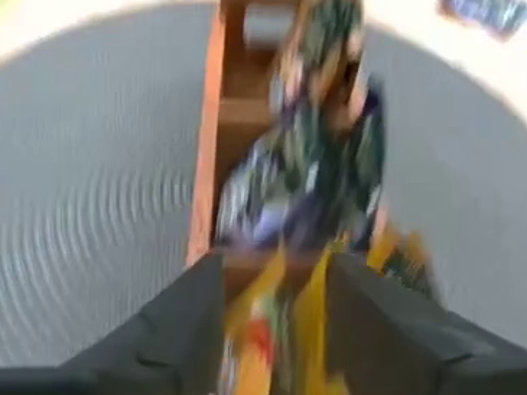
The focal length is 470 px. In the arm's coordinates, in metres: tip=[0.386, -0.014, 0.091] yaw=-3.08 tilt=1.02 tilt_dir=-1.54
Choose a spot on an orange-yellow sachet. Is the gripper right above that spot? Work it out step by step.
Orange-yellow sachet: at (256, 379)
Spot straight below the gripper: (260, 349)
Offset right in the picture ≈ 0.000 m
Offset up in the picture ≈ -0.008 m
Picture right, in the arm's axes = (cos(yaw), sin(yaw)) = (cos(-3.08), sin(-3.08)) = (-0.998, -0.062)
Picture up, in the arm's axes = (-sin(yaw), cos(yaw)) = (0.062, -0.998)
Move = offset right · picture right + offset up · picture up = 0.000 · (-0.998, -0.062) + (-0.008) · (0.062, -0.998) = (0.000, 0.008) m
Goal = tip + move = (0.386, -0.014) + (0.000, 0.008) = (0.386, -0.006) m
Length of the move = √(0.000² + 0.008²) = 0.008 m
Lined up (within 0.02 m)? 0.008 < 0.02, so yes
